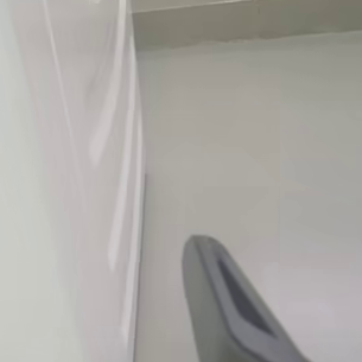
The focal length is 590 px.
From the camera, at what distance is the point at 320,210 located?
28.18 inches

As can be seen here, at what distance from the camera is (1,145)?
232 mm

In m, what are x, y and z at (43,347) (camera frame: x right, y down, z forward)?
(-0.077, 0.095, 0.318)

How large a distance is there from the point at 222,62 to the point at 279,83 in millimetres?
117

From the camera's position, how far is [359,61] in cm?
98.3

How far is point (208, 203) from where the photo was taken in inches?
29.05

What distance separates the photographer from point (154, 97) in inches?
37.01

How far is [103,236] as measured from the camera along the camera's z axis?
0.397 meters

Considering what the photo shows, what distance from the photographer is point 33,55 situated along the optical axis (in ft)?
0.766

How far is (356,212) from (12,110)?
1.821ft

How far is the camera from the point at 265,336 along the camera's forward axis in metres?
0.084

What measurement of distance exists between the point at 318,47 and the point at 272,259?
1.621 ft

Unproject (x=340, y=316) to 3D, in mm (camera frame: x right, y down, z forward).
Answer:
(149, 131, 595)

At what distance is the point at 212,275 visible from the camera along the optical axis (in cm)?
9.5

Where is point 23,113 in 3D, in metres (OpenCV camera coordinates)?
(-0.063, -0.027, 0.226)
